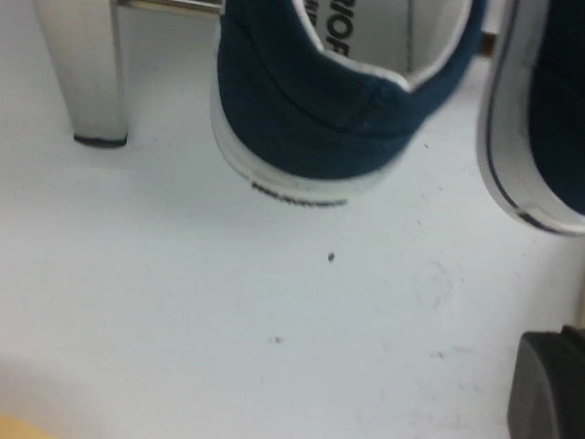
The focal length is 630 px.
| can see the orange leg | N |
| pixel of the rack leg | (x=86, y=55) |
